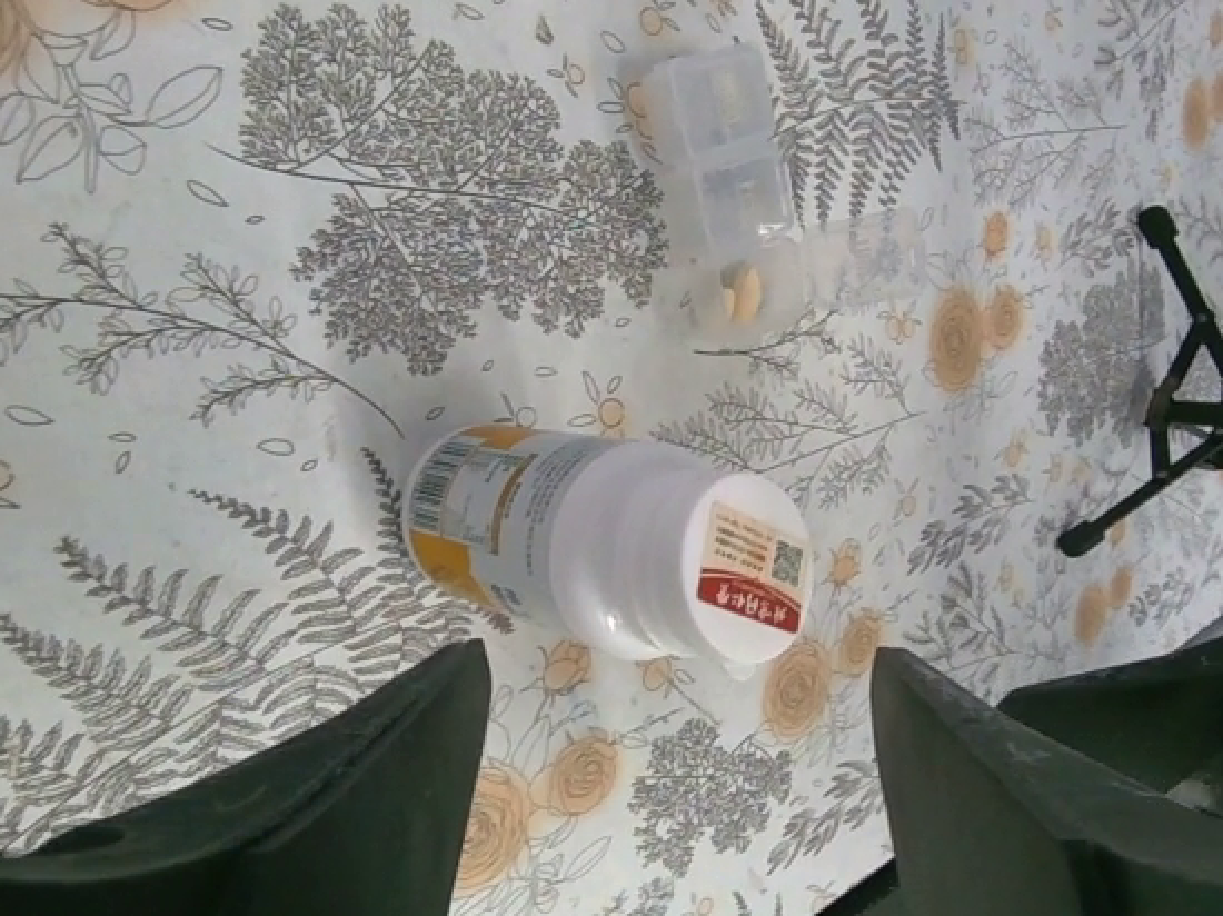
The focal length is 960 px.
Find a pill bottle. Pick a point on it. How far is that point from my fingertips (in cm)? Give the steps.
Where the fingertips would meet: pixel (675, 664), depth ~ 14.9 cm
Pill bottle: pixel (597, 534), depth ~ 19.8 cm
Ahead = object depth - fingertip depth = 19.8 - 14.9 = 4.9 cm
Right of the fingertips ~ -1.7 cm
Down from the fingertips ~ -2.1 cm
Distance = sqrt(ahead**2 + right**2 + down**2) = sqrt(4.9**2 + (-1.7)**2 + (-2.1)**2) = 5.6 cm
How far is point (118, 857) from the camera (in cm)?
6.6
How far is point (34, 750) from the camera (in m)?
0.209
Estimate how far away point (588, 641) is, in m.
0.213
